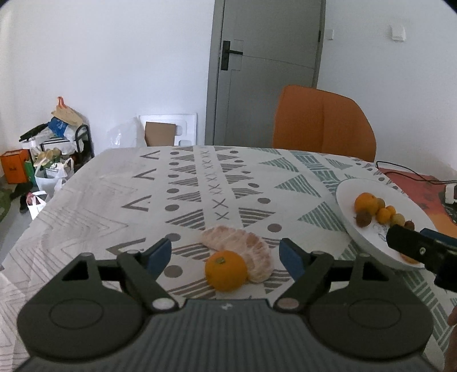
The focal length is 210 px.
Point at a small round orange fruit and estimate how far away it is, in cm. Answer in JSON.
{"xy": [226, 269], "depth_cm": 18.1}
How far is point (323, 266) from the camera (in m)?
0.084
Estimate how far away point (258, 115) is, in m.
1.643
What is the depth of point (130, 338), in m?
0.041
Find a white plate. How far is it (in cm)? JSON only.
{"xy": [351, 186], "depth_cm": 31.4}
